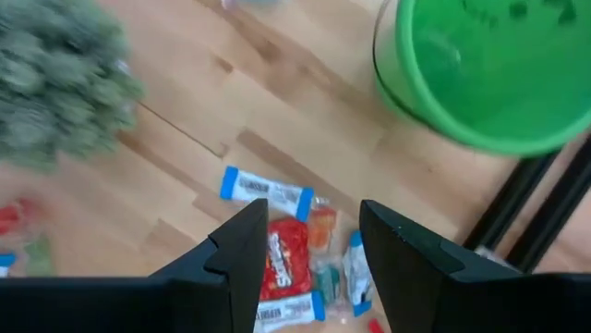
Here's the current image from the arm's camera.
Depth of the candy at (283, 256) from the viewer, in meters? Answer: Around 0.323 meters
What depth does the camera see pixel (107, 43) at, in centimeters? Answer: Around 21.4 centimeters
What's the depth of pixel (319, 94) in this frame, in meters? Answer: Around 0.323 meters
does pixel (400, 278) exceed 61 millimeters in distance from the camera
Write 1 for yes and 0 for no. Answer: 1
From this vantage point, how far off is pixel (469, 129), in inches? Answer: Around 7.8 inches
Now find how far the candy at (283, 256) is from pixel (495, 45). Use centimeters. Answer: Around 30.4 centimeters
